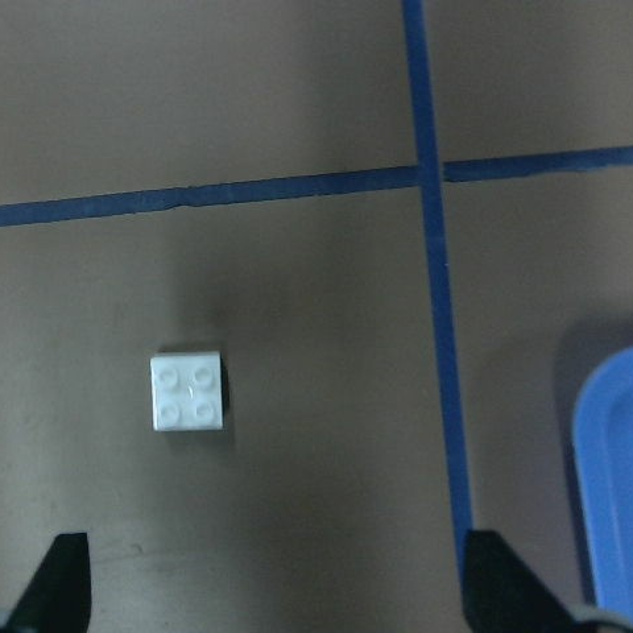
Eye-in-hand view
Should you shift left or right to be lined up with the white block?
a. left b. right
a. left

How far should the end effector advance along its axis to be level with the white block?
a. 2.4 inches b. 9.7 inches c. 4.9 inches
c. 4.9 inches

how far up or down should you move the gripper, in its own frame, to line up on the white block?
0.6 inches up

